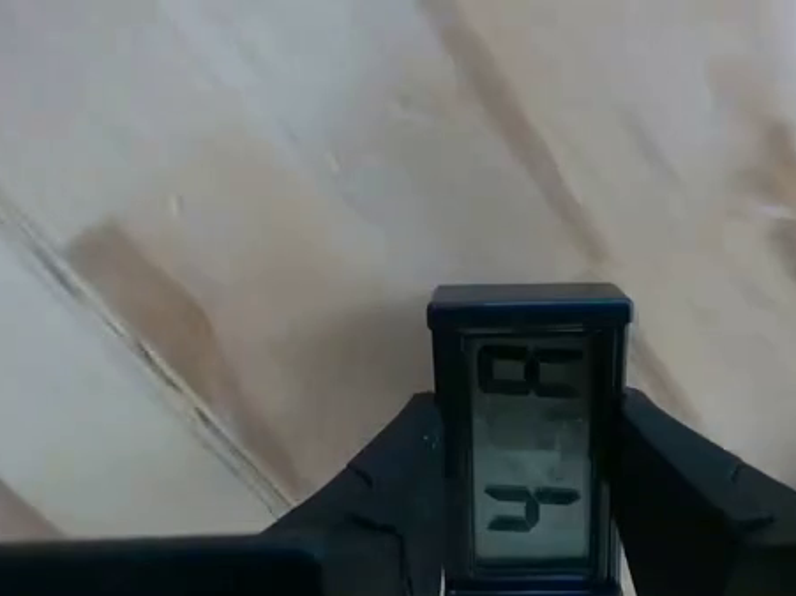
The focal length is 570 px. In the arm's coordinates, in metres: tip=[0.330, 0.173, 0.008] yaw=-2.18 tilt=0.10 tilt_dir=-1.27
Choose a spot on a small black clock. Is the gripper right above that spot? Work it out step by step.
Small black clock: at (532, 445)
Where the gripper would land: (534, 414)
Offset right in the picture ≈ -0.002 m
Offset up in the picture ≈ -0.001 m
Picture right, in the arm's axes = (cos(yaw), sin(yaw)) = (cos(-2.18), sin(-2.18)) = (-0.572, -0.820)
Picture up, in the arm's axes = (-sin(yaw), cos(yaw)) = (0.820, -0.572)
Move = offset right × picture right + offset up × picture up = -0.002 × (-0.572, -0.820) + (-0.001) × (0.820, -0.572) = (0.000, 0.002) m
Goal = tip + move = (0.330, 0.173) + (0.000, 0.002) = (0.330, 0.175) m
Length of the move = √(0.000² + 0.002²) = 0.002 m
Lined up (within 0.02 m)? 0.002 < 0.02, so yes
